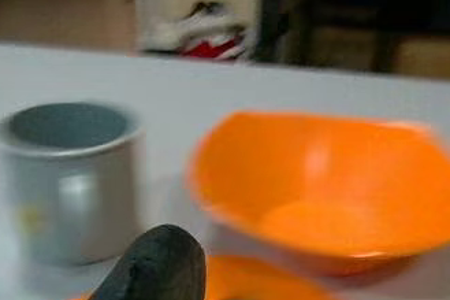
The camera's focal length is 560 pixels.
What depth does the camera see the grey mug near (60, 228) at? 30.7cm
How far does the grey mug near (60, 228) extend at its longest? 10.1cm
